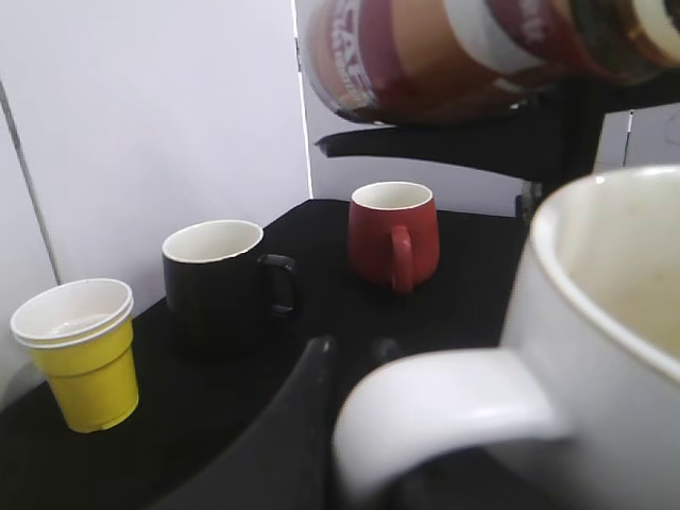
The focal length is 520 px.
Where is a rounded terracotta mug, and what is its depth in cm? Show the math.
Location: (393, 243)
Opposite edges: (349, 238), (438, 238)
Apparent size = 438 - 349 = 89 px
Physical size ≈ 8.6 cm
Depth = focal length × physical size / apparent size = 520 × 8.6 / 89 = 50.2 cm
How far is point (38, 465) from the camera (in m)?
0.330
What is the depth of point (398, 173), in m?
0.693
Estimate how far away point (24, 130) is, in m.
0.376
